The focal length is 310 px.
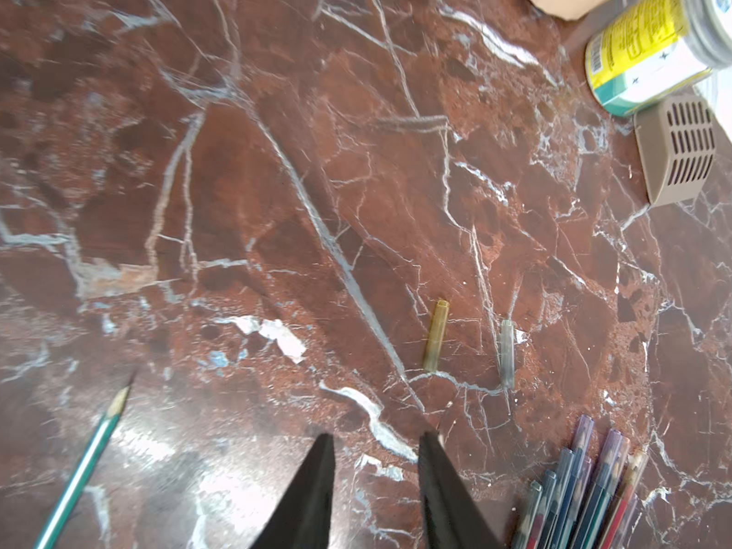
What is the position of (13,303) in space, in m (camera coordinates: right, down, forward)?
(-0.170, 0.013, 0.154)

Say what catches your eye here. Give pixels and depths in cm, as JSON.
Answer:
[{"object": "pencils", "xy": [578, 488], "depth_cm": 24.8}]

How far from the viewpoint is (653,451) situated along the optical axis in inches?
11.25

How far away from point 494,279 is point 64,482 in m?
0.28

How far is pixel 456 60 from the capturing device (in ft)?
0.79

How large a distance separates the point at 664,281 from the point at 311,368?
0.36 meters

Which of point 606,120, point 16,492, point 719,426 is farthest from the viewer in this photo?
point 719,426

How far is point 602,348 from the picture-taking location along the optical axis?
272 millimetres

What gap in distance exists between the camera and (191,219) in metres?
0.18

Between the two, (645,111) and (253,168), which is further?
(645,111)

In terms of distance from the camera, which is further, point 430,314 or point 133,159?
point 430,314

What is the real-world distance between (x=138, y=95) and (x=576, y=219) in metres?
0.33

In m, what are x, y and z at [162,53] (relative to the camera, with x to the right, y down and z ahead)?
(-0.116, -0.118, 0.179)

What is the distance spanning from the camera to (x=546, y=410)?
9.81 inches

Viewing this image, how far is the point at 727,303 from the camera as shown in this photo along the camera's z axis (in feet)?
1.10

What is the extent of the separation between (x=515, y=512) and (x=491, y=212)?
0.718ft

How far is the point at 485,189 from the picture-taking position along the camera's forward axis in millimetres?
242

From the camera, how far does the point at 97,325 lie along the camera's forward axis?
164 millimetres
